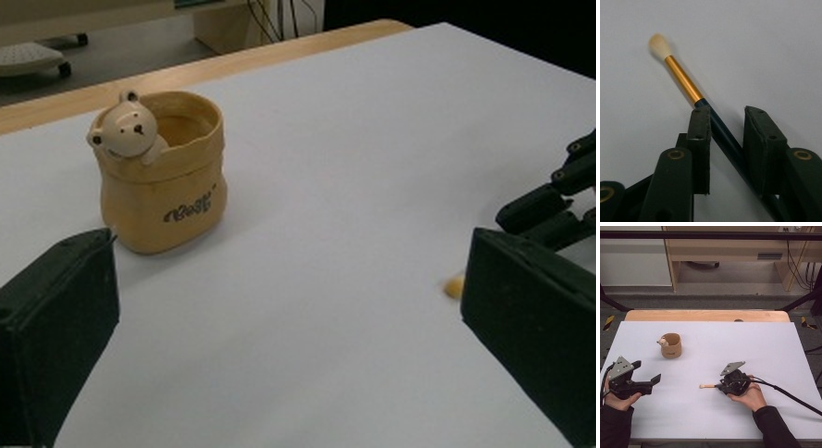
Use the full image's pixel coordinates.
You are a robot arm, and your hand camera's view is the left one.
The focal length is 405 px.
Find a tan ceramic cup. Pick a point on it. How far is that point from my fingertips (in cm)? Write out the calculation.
Where the fingertips would meet: at (285, 247), depth: about 11.2 cm
Tan ceramic cup: at (164, 176), depth: about 22.6 cm
Forward = object depth - fingertip depth = 22.6 - 11.2 = 11.4 cm
Right of the fingertips: about -5.6 cm
Down from the fingertips: about -3.3 cm
Distance = sqrt(forward^2 + right^2 + down^2) = sqrt(11.4^2 + (-5.6)^2 + (-3.3)^2) = 13.1 cm
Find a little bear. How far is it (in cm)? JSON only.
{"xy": [124, 132], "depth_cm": 19.7}
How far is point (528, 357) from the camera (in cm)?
7.6
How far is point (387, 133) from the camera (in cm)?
38.2
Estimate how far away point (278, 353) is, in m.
0.217
